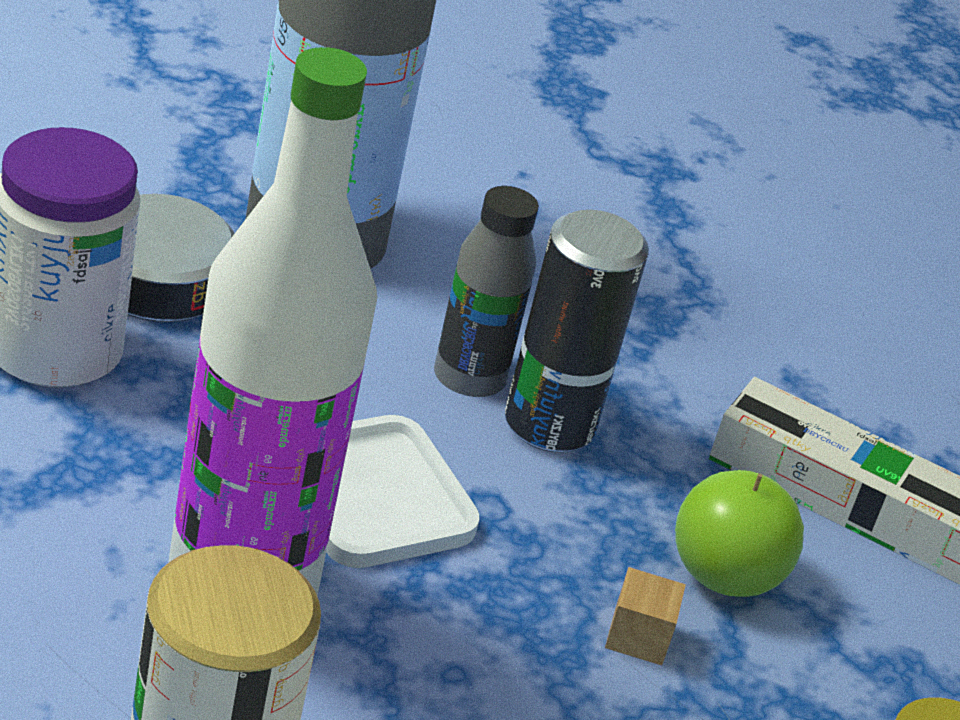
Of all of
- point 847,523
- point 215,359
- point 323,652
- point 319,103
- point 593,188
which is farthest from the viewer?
point 593,188

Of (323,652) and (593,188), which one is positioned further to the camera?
(593,188)

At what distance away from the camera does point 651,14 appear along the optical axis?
164.3 centimetres

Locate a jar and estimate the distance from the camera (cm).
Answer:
(65,255), 111.9 cm

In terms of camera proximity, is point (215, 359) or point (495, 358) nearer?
point (215, 359)

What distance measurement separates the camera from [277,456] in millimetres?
992

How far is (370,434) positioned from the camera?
1194mm

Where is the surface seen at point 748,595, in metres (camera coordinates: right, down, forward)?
(0.140, 0.122, 1.135)

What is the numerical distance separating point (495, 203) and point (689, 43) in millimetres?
486

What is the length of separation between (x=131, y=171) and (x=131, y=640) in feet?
0.813

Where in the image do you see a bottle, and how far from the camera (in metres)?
(283, 343), 0.952 metres

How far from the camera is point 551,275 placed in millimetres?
1154

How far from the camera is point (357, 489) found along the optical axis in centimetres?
115.7

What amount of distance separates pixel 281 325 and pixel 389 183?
349 millimetres

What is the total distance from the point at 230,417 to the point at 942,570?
1.414 ft

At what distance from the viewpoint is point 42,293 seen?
1.134 meters

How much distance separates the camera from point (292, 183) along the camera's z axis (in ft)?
3.052

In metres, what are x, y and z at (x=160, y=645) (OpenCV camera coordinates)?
(-0.133, 0.119, 0.910)

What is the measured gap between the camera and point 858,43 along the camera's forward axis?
1.670 metres
